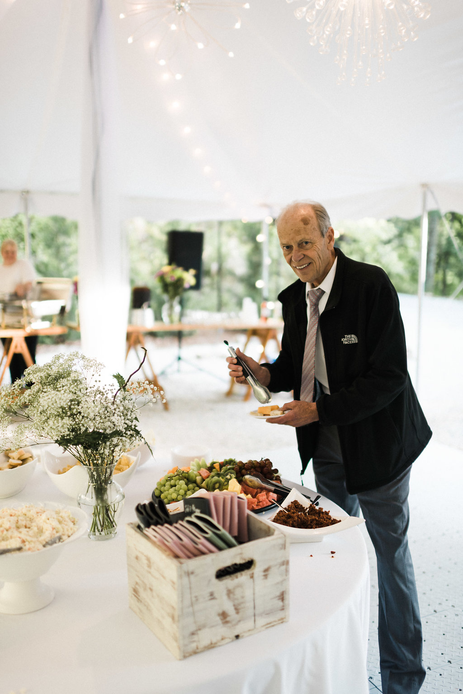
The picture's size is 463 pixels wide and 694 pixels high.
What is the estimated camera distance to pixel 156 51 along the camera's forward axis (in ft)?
11.0

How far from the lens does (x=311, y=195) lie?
5.64 metres

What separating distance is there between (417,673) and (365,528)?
1.38 metres

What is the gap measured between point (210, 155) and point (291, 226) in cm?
365

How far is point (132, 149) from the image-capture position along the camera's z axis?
191 inches

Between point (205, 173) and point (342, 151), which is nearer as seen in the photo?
point (342, 151)

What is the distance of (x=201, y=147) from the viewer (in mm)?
4781

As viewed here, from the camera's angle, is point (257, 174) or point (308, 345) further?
point (257, 174)

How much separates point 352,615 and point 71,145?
490cm

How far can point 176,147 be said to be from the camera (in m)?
4.83

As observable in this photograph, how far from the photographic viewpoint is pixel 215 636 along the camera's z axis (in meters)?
0.86

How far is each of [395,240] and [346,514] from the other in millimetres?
11906

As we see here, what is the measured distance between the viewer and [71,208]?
591 cm

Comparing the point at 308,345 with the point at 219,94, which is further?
the point at 219,94

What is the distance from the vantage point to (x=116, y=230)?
2.81 metres

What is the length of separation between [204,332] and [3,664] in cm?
1077

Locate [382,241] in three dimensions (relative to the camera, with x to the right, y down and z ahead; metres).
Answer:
(3.60, -2.50, 12.37)

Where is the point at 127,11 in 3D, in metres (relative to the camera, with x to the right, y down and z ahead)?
(-0.59, -1.88, 2.92)

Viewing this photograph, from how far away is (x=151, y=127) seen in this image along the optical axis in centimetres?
447

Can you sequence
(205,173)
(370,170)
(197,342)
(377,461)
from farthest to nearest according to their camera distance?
1. (197,342)
2. (205,173)
3. (370,170)
4. (377,461)

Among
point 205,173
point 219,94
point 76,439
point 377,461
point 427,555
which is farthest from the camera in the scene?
point 205,173

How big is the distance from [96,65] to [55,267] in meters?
8.47

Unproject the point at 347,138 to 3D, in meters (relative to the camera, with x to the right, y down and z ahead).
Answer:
(0.87, -1.56, 3.90)
